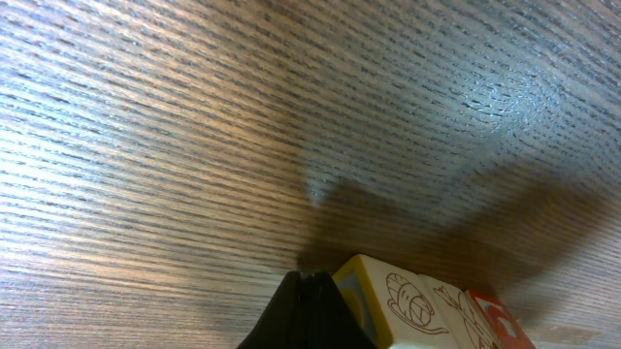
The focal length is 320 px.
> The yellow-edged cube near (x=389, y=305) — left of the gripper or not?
nope
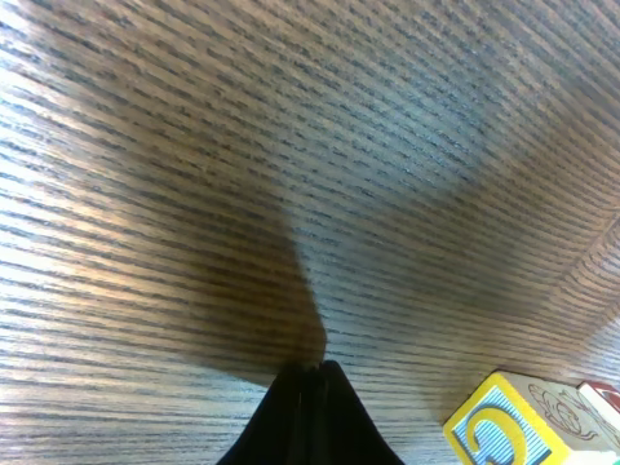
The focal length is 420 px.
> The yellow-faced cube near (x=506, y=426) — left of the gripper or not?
nope
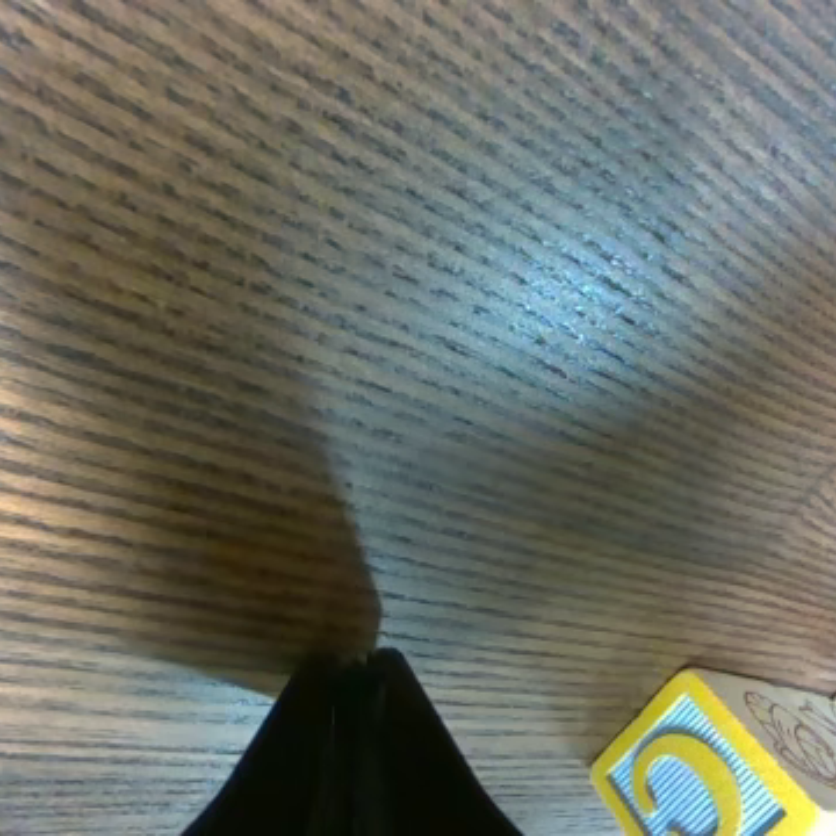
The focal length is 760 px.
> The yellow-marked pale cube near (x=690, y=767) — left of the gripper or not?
nope
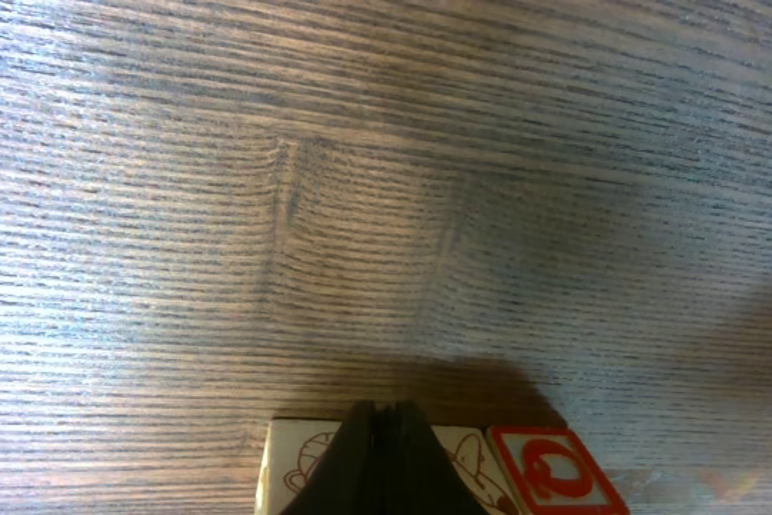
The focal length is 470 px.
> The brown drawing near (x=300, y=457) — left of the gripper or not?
yep
